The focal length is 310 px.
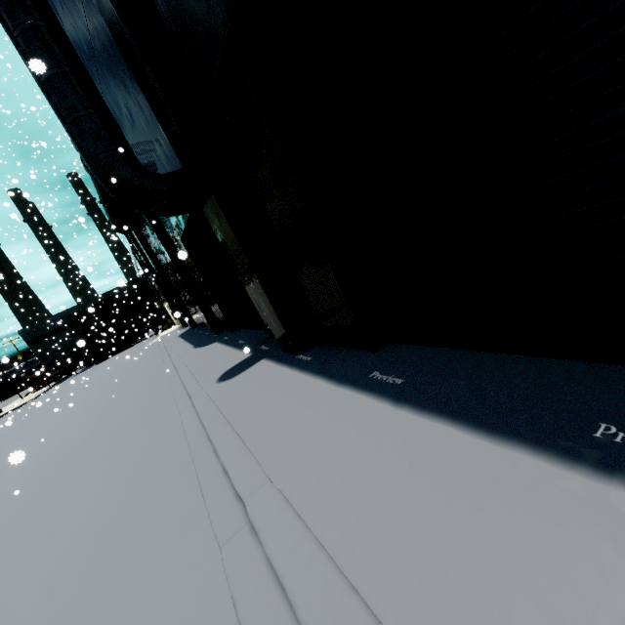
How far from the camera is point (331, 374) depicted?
512cm

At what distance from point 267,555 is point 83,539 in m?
3.79

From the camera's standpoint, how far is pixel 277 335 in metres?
7.24

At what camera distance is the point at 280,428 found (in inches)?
168

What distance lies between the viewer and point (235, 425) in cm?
502

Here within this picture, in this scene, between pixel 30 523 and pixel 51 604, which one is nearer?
pixel 51 604

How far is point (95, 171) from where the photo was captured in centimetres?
654

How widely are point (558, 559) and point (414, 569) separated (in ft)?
2.58

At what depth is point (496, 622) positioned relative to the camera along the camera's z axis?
5.14 feet

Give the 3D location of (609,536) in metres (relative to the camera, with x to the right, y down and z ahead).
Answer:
(1.58, 1.19, 1.66)

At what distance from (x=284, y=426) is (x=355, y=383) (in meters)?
1.15

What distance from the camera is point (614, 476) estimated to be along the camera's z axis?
192cm

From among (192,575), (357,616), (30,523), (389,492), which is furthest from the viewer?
(30,523)

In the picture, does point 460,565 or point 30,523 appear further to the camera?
point 30,523

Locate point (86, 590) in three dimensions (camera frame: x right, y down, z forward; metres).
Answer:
(-2.55, 3.14, 3.53)

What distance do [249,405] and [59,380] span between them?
61.0 meters

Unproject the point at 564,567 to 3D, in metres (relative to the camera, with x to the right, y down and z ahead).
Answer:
(1.32, 1.33, 1.63)

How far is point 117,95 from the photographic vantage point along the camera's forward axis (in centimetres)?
975

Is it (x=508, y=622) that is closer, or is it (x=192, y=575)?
(x=508, y=622)

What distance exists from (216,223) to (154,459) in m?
4.87

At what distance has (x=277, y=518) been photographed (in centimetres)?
279

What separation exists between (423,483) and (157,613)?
2.68m

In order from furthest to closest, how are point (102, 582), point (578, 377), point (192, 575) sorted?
point (102, 582) > point (192, 575) > point (578, 377)
